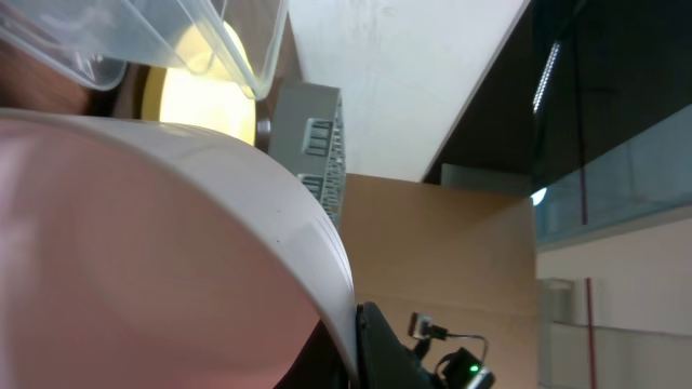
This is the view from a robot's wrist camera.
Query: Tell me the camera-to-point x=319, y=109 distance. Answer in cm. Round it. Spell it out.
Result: fifty-seven centimetres
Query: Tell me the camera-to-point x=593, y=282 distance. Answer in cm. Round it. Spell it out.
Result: two hundred fifty-eight centimetres
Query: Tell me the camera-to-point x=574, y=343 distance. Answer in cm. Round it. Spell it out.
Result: two hundred seventy-seven centimetres
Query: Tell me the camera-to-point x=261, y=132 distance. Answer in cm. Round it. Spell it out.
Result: forty-nine centimetres
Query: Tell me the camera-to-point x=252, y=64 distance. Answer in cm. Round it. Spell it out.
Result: nineteen centimetres
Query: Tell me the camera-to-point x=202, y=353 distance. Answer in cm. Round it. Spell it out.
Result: thirteen centimetres
